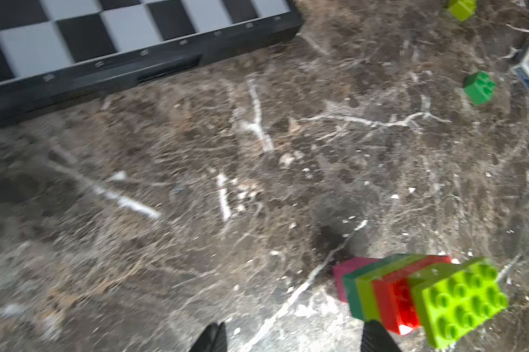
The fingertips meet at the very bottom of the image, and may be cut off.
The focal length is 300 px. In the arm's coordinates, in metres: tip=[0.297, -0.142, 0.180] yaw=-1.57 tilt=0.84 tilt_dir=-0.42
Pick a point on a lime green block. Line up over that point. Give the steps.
Lime green block: pixel (458, 298)
Spot straight below the gripper: (204, 289)
Offset right in the image ≈ 0.127 m
Offset up in the image ≈ 0.000 m
Image right, in the arm's axes = (cos(yaw), sin(yaw)) = (cos(-1.57), sin(-1.57)) = (0.001, -1.000)
Image up, in the arm's axes = (-sin(yaw), cos(yaw)) = (1.000, 0.001)
Move = offset right * image right + offset up * image up = 0.127 * (0.001, -1.000) + 0.000 * (1.000, 0.001) = (0.000, -0.127) m
New position = tip + move = (0.297, -0.142) + (0.000, -0.127) = (0.297, -0.269) m
Distance to move = sqrt(0.000^2 + (-0.127)^2) = 0.127 m
Already lined up (within 0.02 m)? 0.127 >= 0.02, so no
